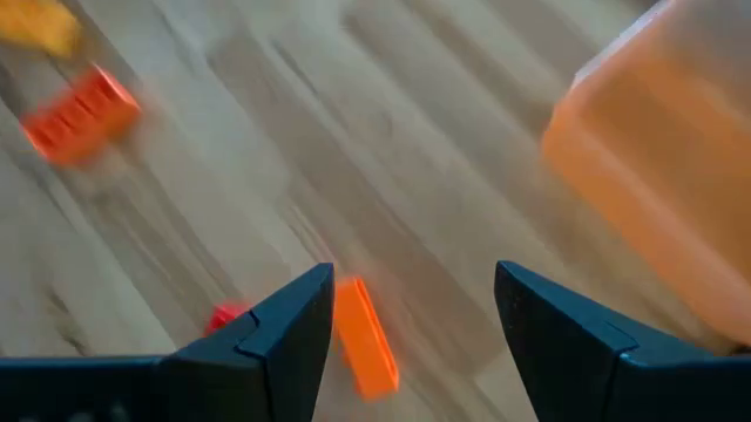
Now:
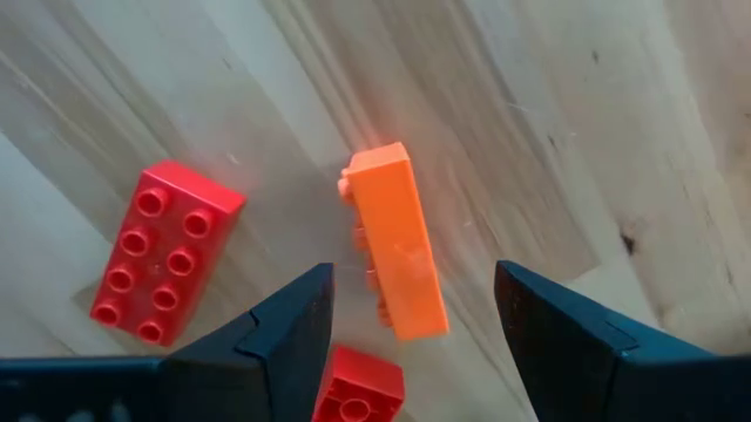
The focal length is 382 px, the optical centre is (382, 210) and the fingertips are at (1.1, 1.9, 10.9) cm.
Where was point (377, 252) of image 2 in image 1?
[345, 338]
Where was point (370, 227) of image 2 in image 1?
[339, 321]
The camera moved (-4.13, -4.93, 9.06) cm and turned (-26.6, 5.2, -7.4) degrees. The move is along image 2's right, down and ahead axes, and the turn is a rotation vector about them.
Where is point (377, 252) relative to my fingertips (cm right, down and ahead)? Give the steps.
In image 1: (345, 338)
Lens distortion: small
Without the rotation = (345, 338) rotated by (26.6, -5.2, 7.4) degrees = (307, 149)
Parallax in y = 149 − 252 = -103 px
Pixels from centre = 149 − 210 = -61 px
Depth = (focal length × move down − pixels from centre × move ahead) / parallax = (382 × (-4.93) − (-61) × 9.06) / (-103) = (-1883.26 − (-552.66)) / (-103) = -1330.6 / (-103) = 12.9 cm
Right of the camera = (x − centre x) × depth / focal length = (377 − 382) × 12.9 / 382 = -0.2 cm
Down from the camera = (y − centre y) × depth / focal length = (252 − 210) × 12.9 / 382 = 1.4 cm
From the fingertips = (right, down, depth) − fingertips = (-0.2, 1.4, 12.9) − (1.1, 1.9, 10.9) = (-1.3, -0.5, 2.0) cm
Between the fingers? no
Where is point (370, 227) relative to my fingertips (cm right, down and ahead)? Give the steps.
In image 1: (339, 321)
Lens distortion: small
Without the rotation = (339, 321) rotated by (26.6, -5.2, 7.4) degrees = (302, 132)
Parallax in y = 132 − 227 = -95 px
Pixels from centre = 132 − 210 = -78 px
Depth = (focal length × move down − pixels from centre × move ahead) / parallax = (382 × (-4.93) − (-78) × 9.06) / (-95) = (-1883.26 − (-706.68)) / (-95) = -1176.58 / (-95) = 12.4 cm
Right of the camera = (x − centre x) × depth / focal length = (370 − 382) × 12.4 / 382 = -0.4 cm
Down from the camera = (y − centre y) × depth / focal length = (227 − 210) × 12.4 / 382 = 0.6 cm
From the fingertips = (right, down, depth) − fingertips = (-0.4, 0.6, 12.4) − (1.1, 1.9, 10.9) = (-1.5, -1.3, 1.5) cm
Between the fingers? no
